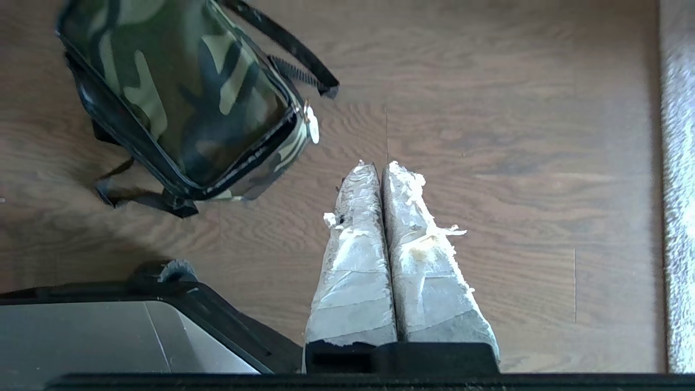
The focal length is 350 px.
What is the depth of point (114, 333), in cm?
37.5
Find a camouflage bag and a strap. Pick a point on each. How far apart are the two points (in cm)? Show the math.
Camouflage bag: pixel (191, 99), depth ≈ 44.5 cm
Strap: pixel (252, 15), depth ≈ 60.7 cm
Gap across the image ≈ 19.6 cm
Depth gap = 60.7 - 44.5 = 16.2 cm
Distance = sqrt(gap across the image^2 + depth gap^2) = sqrt(19.6^2 + 16.2^2) = 25.4 cm
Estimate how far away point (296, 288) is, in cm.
62.1
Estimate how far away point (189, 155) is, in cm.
46.4
